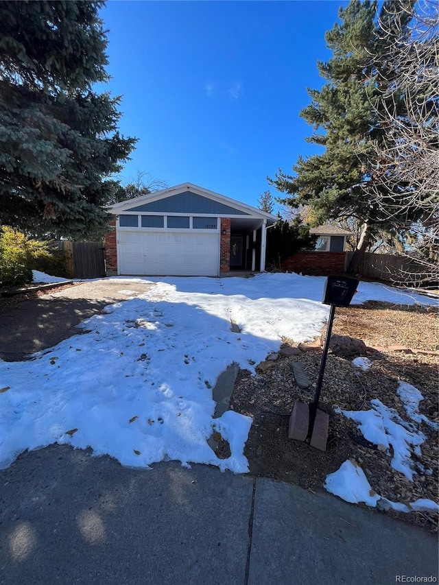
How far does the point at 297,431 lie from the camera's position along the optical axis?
2.22 m

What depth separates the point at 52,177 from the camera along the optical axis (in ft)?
13.8

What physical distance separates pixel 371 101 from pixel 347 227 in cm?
1364

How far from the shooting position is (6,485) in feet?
5.69

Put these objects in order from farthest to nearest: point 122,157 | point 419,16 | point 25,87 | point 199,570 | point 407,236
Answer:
1. point 407,236
2. point 122,157
3. point 25,87
4. point 419,16
5. point 199,570

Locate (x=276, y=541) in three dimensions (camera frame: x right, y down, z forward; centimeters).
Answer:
(32, 138, 150)

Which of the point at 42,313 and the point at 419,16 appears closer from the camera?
the point at 419,16

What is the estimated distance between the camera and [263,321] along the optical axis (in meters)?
5.18

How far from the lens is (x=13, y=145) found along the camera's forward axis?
3.83 meters

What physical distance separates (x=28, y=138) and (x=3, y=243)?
267 inches

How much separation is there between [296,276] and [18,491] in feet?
40.5

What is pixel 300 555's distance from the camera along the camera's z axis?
1430 mm

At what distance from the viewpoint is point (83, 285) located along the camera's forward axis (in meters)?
9.37

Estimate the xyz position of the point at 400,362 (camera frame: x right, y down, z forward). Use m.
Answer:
(2.27, 0.88, 3.39)

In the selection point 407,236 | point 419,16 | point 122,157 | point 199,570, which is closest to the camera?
point 199,570

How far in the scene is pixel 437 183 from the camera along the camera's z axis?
3.67m

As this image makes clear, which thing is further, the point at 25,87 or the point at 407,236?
the point at 407,236

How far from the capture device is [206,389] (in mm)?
2881

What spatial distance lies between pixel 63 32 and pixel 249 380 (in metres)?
5.78

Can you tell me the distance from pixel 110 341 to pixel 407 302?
818 centimetres

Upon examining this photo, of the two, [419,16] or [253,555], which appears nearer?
[253,555]

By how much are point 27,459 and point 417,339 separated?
5232 millimetres

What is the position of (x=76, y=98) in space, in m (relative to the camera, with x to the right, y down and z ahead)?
(-2.83, -3.84, 5.35)
